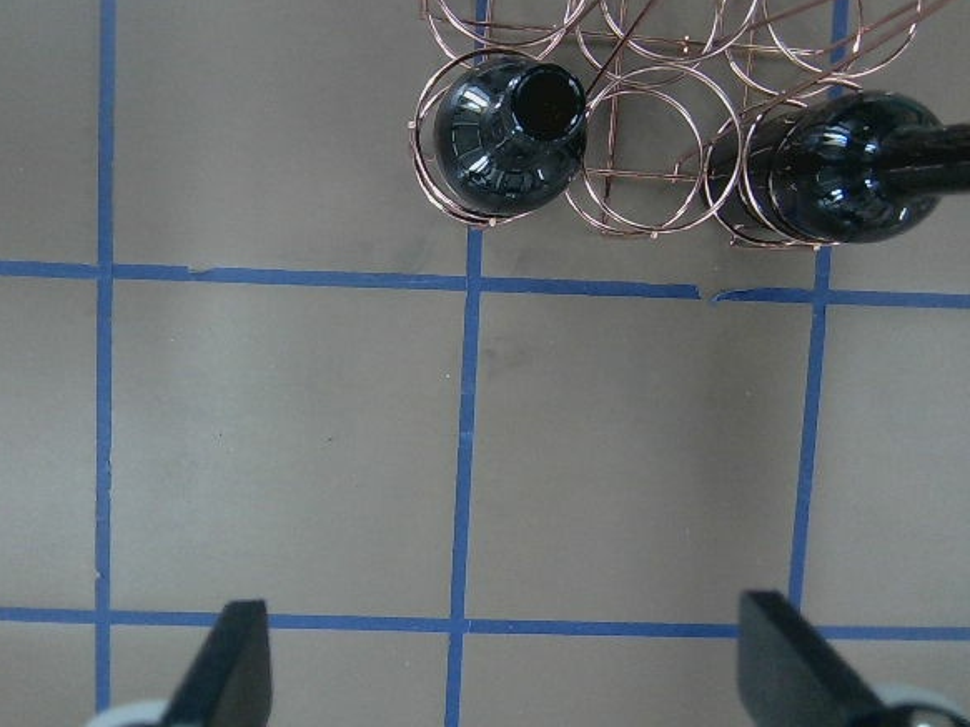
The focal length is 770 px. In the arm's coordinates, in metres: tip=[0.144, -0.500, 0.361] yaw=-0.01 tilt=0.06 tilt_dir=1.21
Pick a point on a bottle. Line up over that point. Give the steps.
Bottle: at (509, 123)
Where the gripper would land: (450, 393)
Offset right in the picture: about 0.015 m
Offset up in the picture: about 0.125 m
Picture right, in the arm's axes = (cos(yaw), sin(yaw)) = (cos(-0.01), sin(-0.01)) = (1.000, -0.010)
Picture up, in the arm's axes = (-sin(yaw), cos(yaw)) = (0.010, 1.000)
Move = offset right * picture right + offset up * picture up = 0.015 * (1.000, -0.010) + 0.125 * (0.010, 1.000) = (0.016, 0.125) m
New position = tip + move = (0.144, -0.500) + (0.016, 0.125) = (0.160, -0.375) m
Length of the move = sqrt(0.016^2 + 0.125^2) = 0.126 m
Lined up already (within 0.02 m)? 0.126 >= 0.02, so no
